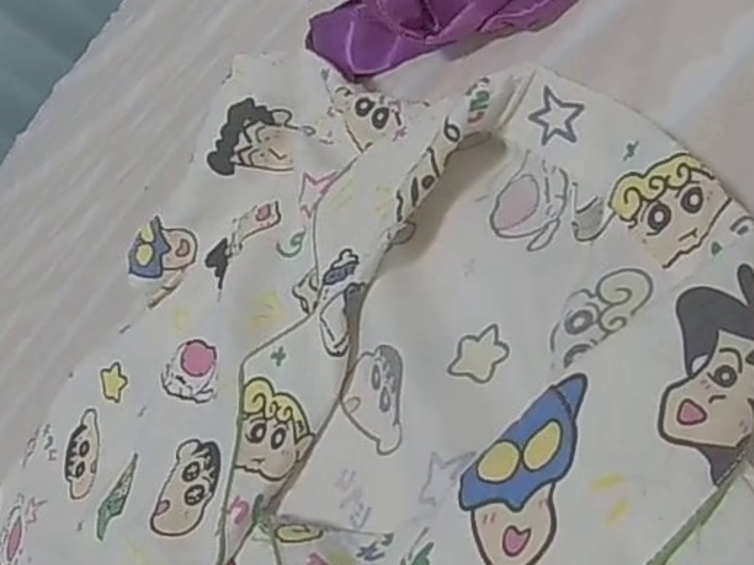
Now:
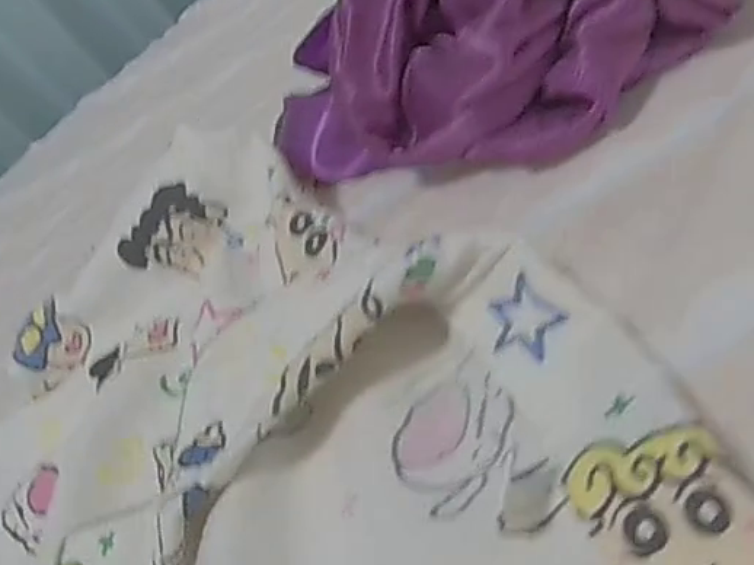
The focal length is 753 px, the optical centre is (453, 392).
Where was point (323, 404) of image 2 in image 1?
[427, 213]
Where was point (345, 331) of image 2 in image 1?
[437, 154]
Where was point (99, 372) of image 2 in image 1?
[215, 261]
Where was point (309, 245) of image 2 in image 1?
[375, 119]
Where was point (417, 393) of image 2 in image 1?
[497, 187]
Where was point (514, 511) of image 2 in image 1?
[582, 230]
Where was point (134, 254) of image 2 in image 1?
[222, 163]
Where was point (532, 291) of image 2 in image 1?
[557, 99]
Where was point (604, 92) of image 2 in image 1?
out of view
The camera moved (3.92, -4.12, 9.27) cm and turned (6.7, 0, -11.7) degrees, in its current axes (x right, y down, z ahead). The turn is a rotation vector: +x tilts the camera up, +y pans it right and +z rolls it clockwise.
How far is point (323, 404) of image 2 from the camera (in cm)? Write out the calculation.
Match in image 1: (427, 213)
Lens distortion: small
Corrected for the turn = (427, 213) rotated by (-6.7, 0, 11.7) degrees = (455, 302)
Shift in x = 455 - 323 = 132 px
Pixels from centre = 455 - 453 = 2 px
Depth = (focal length * move right - pixels from centre * move ahead) / shift = (753 * 3.92 - 2 * 9.27) / 132 = (2951.76 - 18.54) / 132 = 2933.22 / 132 = 22.2 cm
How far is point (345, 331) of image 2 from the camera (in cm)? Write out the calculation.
Match in image 1: (437, 154)
Lens distortion: small
Corrected for the turn = (437, 154) rotated by (-6.7, 0, 11.7) degrees = (476, 249)
Shift in x = 476 - 345 = 131 px
Pixels from centre = 476 - 453 = 23 px
Depth = (focal length * move right - pixels from centre * move ahead) / shift = (753 * 3.92 - 23 * 9.27) / 131 = (2951.76 - 213.21) / 131 = 2738.55 / 131 = 20.9 cm
